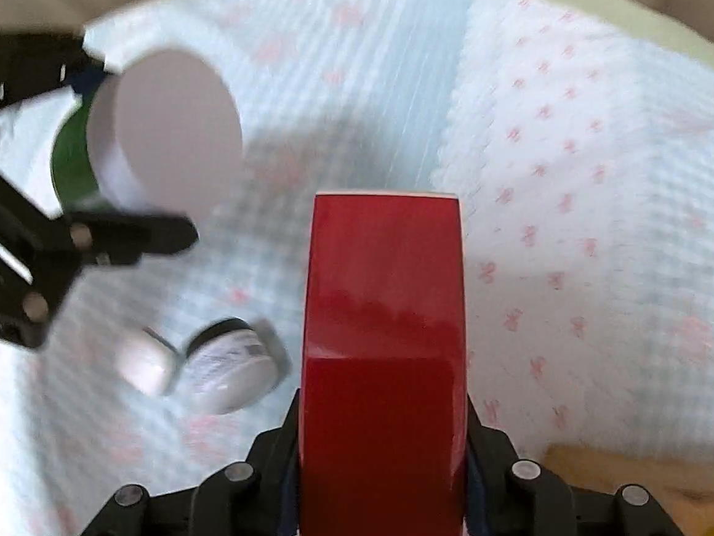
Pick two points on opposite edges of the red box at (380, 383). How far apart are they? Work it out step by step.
Physical size ≈ 4.1 cm
Edges: (301, 383), (466, 384)
Size in pixels = √((466 − 301)² + (384 − 383)²) = 165 px
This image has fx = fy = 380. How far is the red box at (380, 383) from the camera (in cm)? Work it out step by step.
Distance = focal length × physical size ÷ size in pixels = 380 × 4.1 ÷ 165 = 9.4 cm
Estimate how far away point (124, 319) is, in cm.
27.5
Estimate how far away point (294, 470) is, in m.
0.08
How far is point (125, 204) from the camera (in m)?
0.09
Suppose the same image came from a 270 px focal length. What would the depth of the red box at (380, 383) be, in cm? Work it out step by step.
Distance = focal length × physical size ÷ size in pixels = 270 × 4.1 ÷ 165 = 6.7 cm
